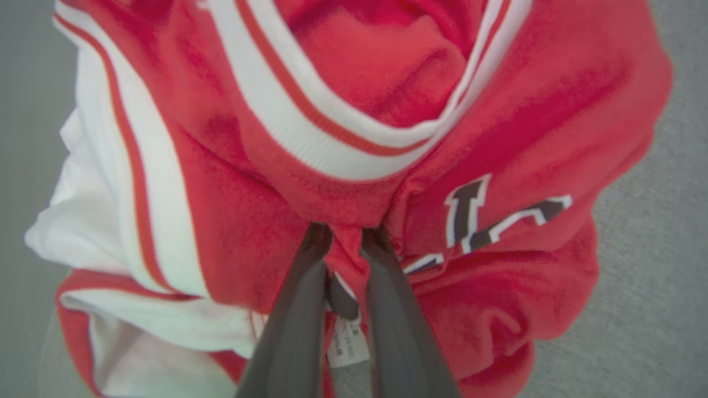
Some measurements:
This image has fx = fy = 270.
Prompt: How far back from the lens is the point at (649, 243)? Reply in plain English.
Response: The point at (649, 243) is at a depth of 106 mm.

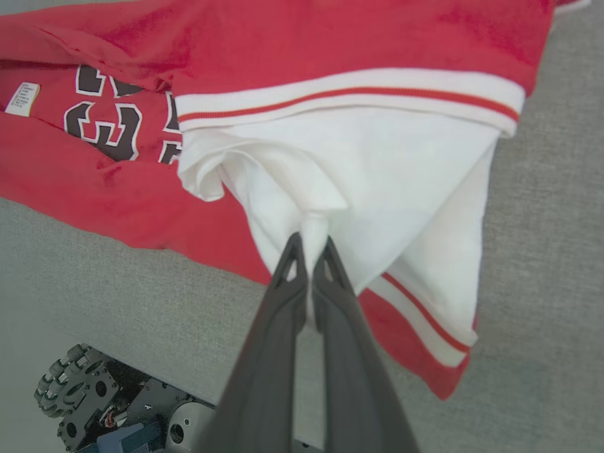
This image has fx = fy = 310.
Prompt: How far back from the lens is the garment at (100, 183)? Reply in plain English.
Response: The garment at (100, 183) is at a depth of 192 mm.

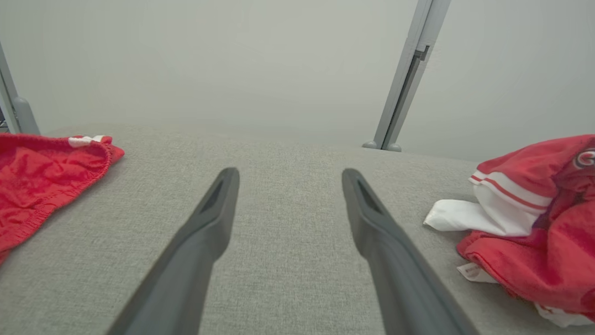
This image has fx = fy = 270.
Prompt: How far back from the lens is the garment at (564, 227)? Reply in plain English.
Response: The garment at (564, 227) is at a depth of 191 mm.

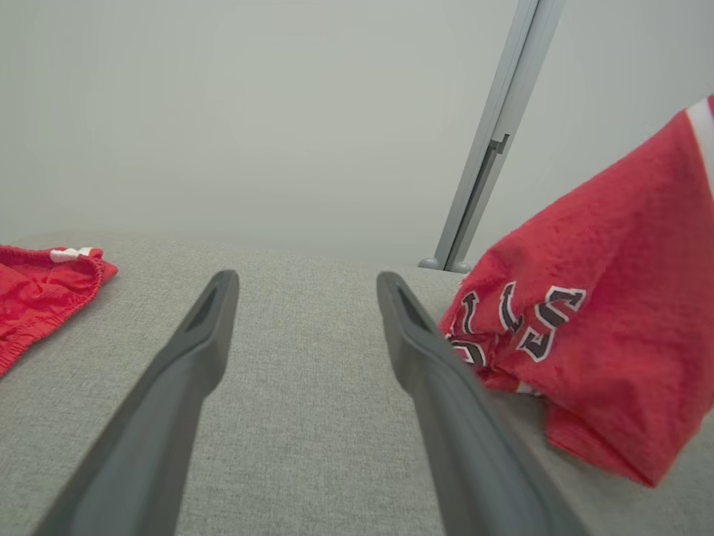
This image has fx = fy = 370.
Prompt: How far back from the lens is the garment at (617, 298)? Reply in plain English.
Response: The garment at (617, 298) is at a depth of 212 mm.

